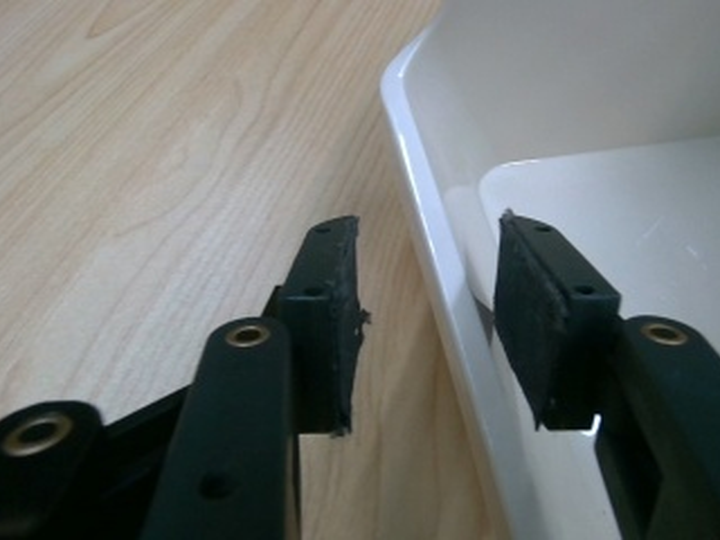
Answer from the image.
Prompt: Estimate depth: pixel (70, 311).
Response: approx. 6 inches

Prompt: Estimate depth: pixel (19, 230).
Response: approx. 6 inches

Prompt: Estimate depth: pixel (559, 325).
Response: approx. 3 inches

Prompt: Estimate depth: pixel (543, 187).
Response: approx. 7 inches

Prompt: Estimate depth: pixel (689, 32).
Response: approx. 6 inches

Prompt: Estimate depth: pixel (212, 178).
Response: approx. 7 inches

